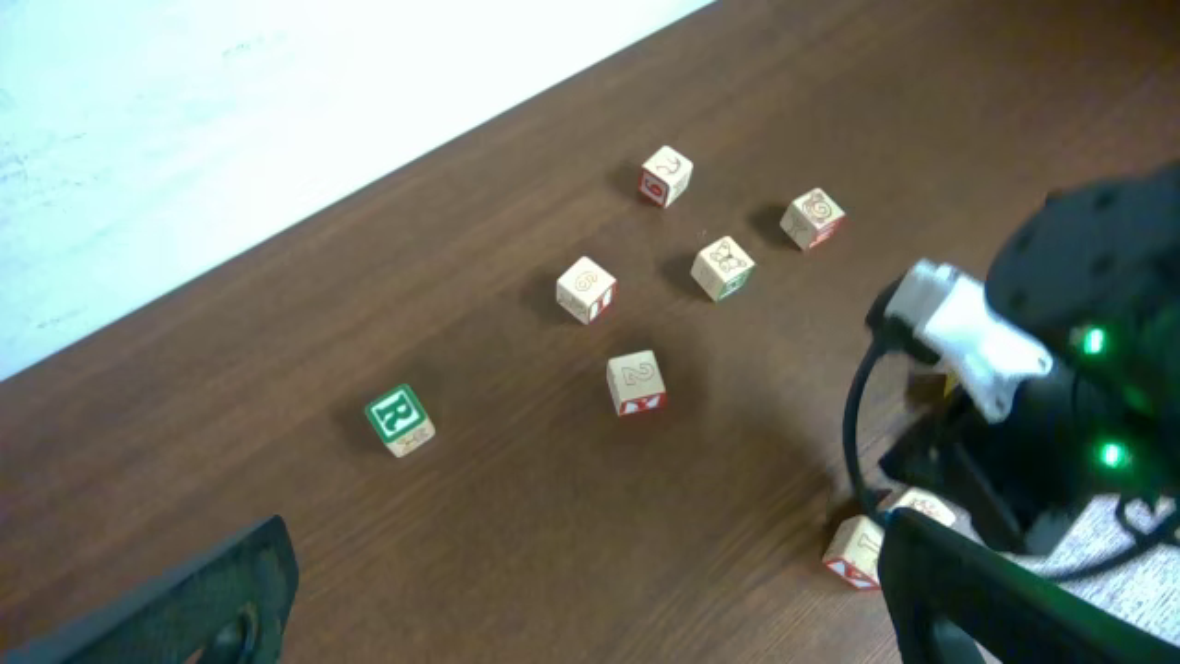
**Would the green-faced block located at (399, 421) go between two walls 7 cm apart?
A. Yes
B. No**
A

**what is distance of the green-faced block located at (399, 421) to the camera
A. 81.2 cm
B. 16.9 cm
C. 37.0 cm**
C

